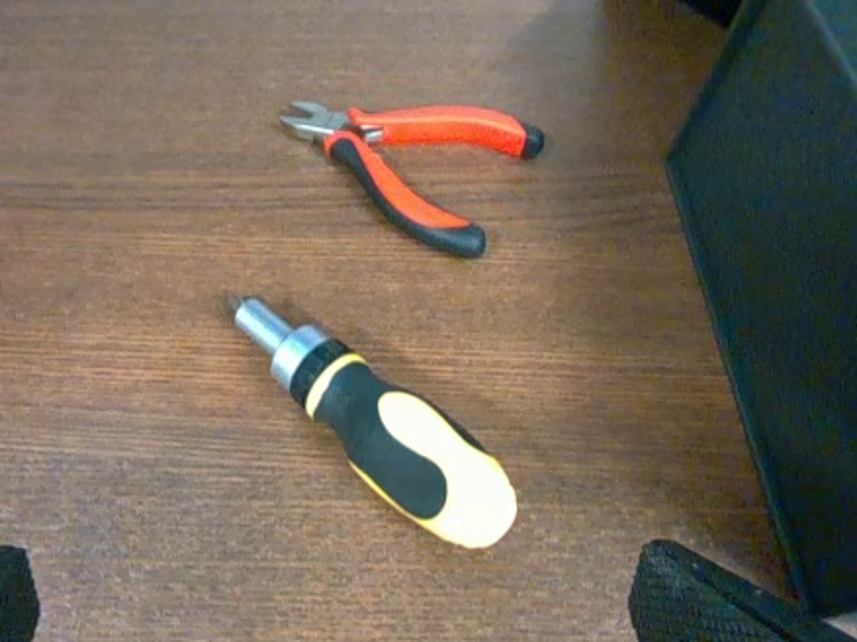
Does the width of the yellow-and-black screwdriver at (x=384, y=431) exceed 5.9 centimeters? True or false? False.
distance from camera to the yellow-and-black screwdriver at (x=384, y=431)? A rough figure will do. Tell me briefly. In camera coordinates, the yellow-and-black screwdriver at (x=384, y=431) has a depth of 18 centimeters.
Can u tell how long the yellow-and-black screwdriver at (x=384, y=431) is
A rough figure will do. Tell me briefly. The real-world length of the yellow-and-black screwdriver at (x=384, y=431) comes to approximately 11 centimeters.
